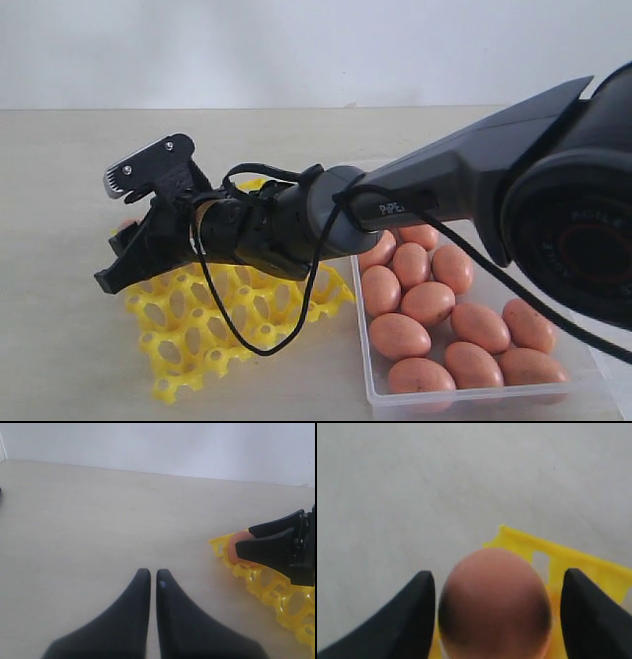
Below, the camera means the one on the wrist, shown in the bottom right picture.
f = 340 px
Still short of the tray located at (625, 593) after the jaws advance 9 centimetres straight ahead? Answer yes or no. no
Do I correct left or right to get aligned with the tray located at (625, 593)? right
